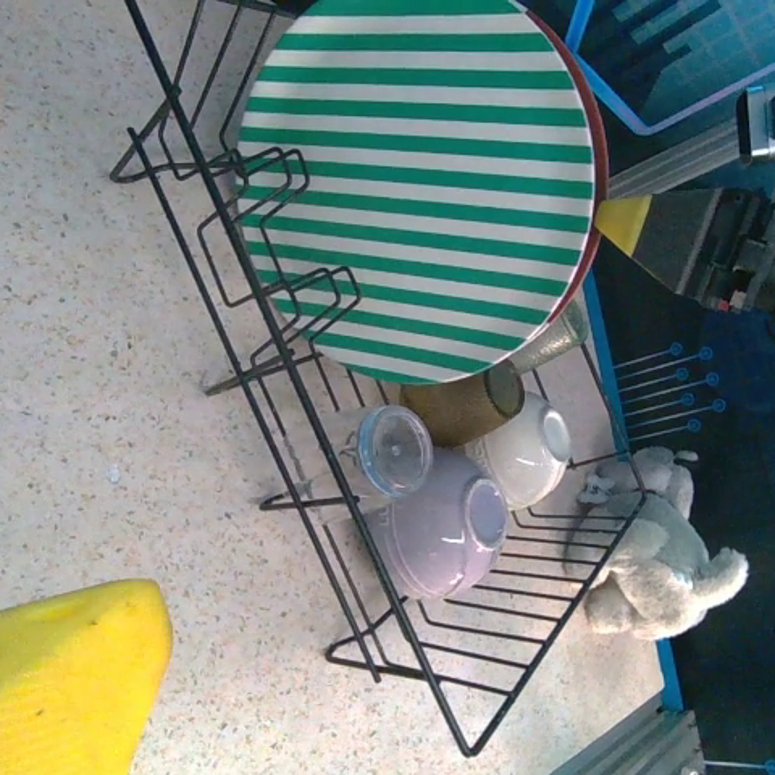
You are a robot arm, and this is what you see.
Of the two sideways gaps around the red-rimmed plate near (x=598, y=154), is the gap to the left border the larger one? Answer in JSON.
Answer:
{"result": "yes"}
Which way should the cream bowl near (x=525, y=451) slide to get farther from the centre of the photo, right or left? Answer in JSON.
Answer:
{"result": "right"}
